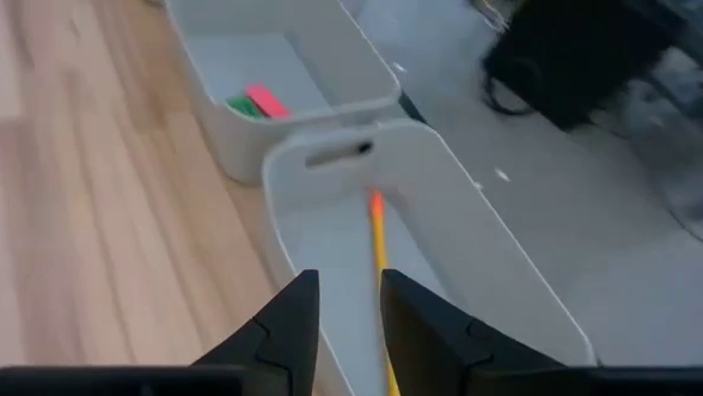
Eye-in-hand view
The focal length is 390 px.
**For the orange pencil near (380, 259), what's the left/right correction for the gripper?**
Looks like 3.7 cm to the right.

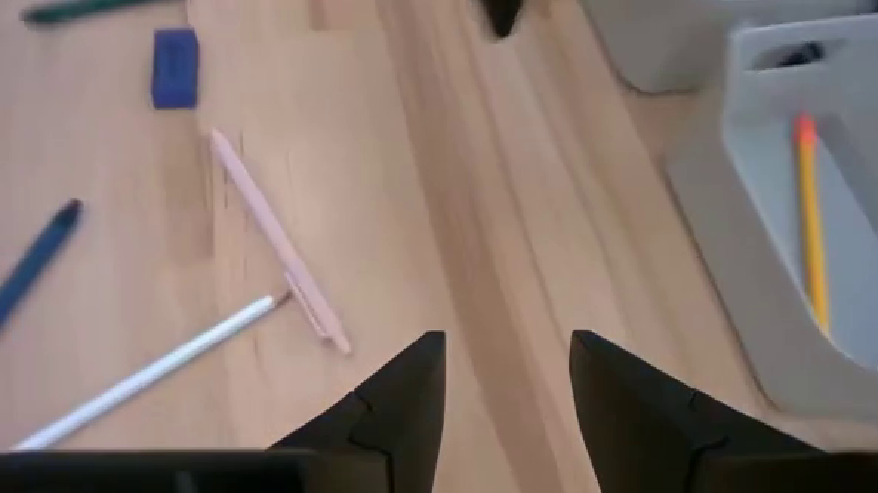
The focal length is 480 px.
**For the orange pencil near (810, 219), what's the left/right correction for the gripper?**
Looks like 19.6 cm to the right.

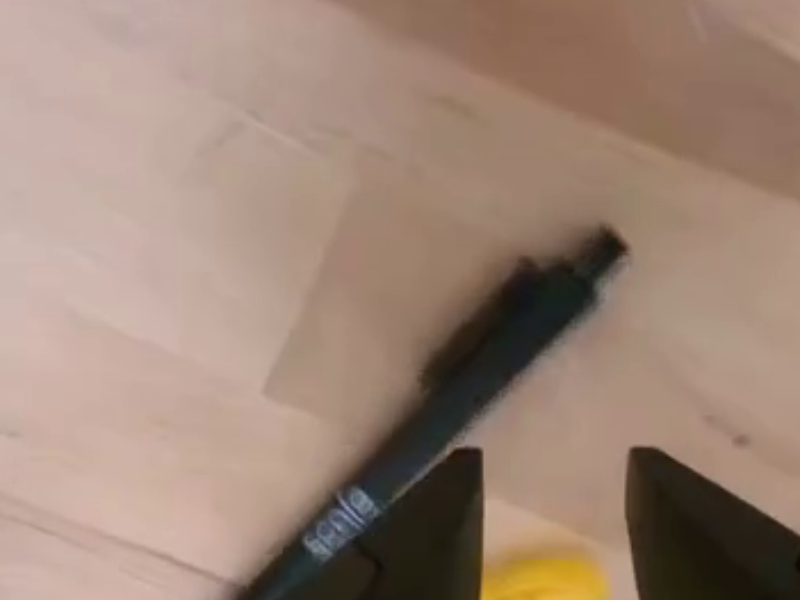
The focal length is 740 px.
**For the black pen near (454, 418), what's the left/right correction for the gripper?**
Looks like 1.8 cm to the left.

